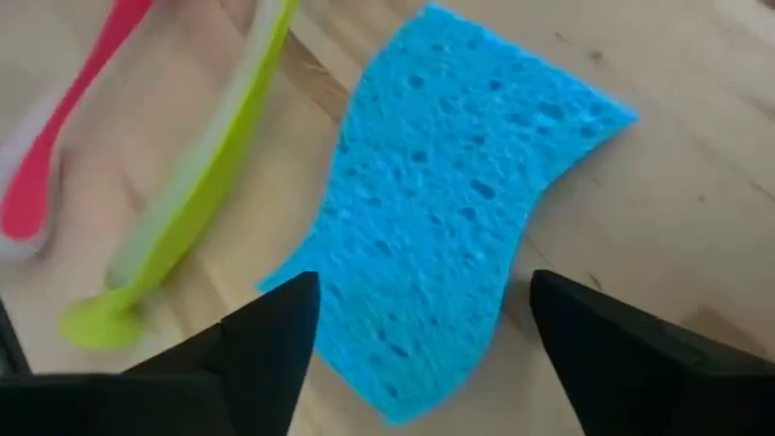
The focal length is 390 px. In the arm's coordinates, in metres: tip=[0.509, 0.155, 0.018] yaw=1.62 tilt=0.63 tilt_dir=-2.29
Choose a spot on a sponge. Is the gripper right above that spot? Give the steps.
Sponge: at (472, 122)
Spot straight below the gripper: (432, 285)
Offset right in the picture ≈ 0.014 m
Offset up in the picture ≈ 0.043 m
Picture right, in the arm's axes = (cos(yaw), sin(yaw)) = (cos(1.62), sin(1.62)) = (-0.049, 0.999)
Picture up, in the arm's axes = (-sin(yaw), cos(yaw)) = (-0.999, -0.049)
Move = offset right * picture right + offset up * picture up = 0.014 * (-0.049, 0.999) + 0.043 * (-0.999, -0.049) = (-0.044, 0.012) m
Target = tip + move = (0.509, 0.155) + (-0.044, 0.012) = (0.465, 0.167) m
Distance to move = sqrt((-0.044)^2 + 0.012^2) = 0.046 m
Lined up (within 0.02 m)? 0.046 >= 0.02, so no
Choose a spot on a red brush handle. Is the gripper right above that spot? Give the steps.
Red brush handle: at (26, 200)
Spot straight below the gripper: (432, 285)
Offset right in the picture ≈ -0.198 m
Offset up in the picture ≈ 0.033 m
Picture right, in the arm's axes = (cos(yaw), sin(yaw)) = (cos(1.62), sin(1.62)) = (-0.049, 0.999)
Picture up, in the arm's axes = (-sin(yaw), cos(yaw)) = (-0.999, -0.049)
Move = offset right * picture right + offset up * picture up = -0.198 * (-0.049, 0.999) + 0.033 * (-0.999, -0.049) = (-0.023, -0.199) m
Target = tip + move = (0.509, 0.155) + (-0.023, -0.199) = (0.486, -0.044) m
Distance to move = sqrt((-0.023)^2 + (-0.199)^2) = 0.200 m
Lined up (within 0.02 m)? 0.200 >= 0.02, so no
